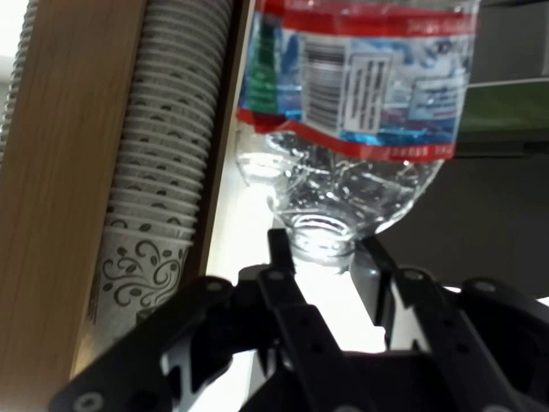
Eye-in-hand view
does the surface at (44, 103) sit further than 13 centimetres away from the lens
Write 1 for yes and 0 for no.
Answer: 1
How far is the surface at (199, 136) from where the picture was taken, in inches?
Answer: Looks like 13.4 inches.
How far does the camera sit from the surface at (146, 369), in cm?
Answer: Approximately 8.6 centimetres.
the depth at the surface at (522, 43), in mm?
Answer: I'd say 242 millimetres.
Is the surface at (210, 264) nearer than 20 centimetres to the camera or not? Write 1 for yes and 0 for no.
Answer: 0
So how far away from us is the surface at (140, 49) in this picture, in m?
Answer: Around 0.329 metres.
